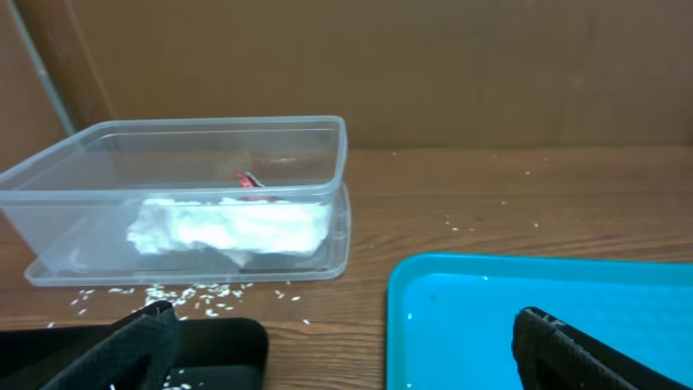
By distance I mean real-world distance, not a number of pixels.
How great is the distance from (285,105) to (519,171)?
15.18 inches

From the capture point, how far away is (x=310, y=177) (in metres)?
0.49

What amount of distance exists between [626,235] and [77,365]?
19.33 inches

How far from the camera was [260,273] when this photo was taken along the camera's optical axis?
0.35m

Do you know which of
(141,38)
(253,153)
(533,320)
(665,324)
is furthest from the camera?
(141,38)

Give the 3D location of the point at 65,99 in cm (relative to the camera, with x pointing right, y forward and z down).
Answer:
(-48.2, 59.4, -16.6)

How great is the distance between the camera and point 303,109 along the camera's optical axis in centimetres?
59.0

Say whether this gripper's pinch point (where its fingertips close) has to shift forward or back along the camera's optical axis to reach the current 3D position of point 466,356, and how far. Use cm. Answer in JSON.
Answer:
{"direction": "forward", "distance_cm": 17.2}

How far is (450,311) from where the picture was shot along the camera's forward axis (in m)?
0.30

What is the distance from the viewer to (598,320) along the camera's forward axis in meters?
0.29

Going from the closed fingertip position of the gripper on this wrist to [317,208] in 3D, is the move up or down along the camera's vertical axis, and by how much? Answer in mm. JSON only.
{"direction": "up", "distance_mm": 23}

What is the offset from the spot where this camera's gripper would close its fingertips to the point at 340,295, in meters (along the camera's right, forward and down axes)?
(-0.006, 0.233, 0.058)

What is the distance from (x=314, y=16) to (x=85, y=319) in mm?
463

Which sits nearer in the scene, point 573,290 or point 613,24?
point 573,290

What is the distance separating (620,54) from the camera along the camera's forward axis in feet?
1.73

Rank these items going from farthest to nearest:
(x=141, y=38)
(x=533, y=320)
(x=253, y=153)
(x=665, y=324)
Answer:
(x=141, y=38) → (x=253, y=153) → (x=665, y=324) → (x=533, y=320)

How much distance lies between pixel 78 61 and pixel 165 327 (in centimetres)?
66.1

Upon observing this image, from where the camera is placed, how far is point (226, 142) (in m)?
0.47

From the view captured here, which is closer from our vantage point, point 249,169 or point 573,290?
point 573,290

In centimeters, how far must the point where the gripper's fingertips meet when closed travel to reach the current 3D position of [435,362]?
20.4

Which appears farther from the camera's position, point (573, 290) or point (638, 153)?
point (638, 153)

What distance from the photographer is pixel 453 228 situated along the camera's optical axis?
1.357ft

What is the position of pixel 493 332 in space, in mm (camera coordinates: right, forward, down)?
(119, 286, 111)

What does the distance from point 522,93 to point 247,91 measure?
446mm

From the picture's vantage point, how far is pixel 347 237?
39.6 centimetres

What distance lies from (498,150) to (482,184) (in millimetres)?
134

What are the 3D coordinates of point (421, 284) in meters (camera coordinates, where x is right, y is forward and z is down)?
(0.069, 0.331, 0.083)
